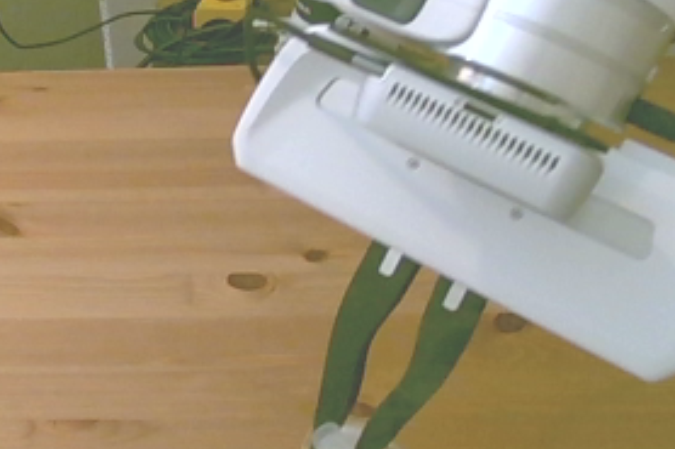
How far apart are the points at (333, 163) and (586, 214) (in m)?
0.10
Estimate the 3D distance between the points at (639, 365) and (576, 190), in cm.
6.7
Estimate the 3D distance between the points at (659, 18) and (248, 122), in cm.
16.8
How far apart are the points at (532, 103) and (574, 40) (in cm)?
2.9
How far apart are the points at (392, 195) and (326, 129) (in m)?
0.04
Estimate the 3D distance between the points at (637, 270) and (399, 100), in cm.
11.1
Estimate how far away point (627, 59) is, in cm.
35.1
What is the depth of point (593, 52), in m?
0.35
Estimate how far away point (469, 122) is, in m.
0.38
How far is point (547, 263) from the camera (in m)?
0.36
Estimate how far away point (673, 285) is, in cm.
34.6
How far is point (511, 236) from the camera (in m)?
0.37
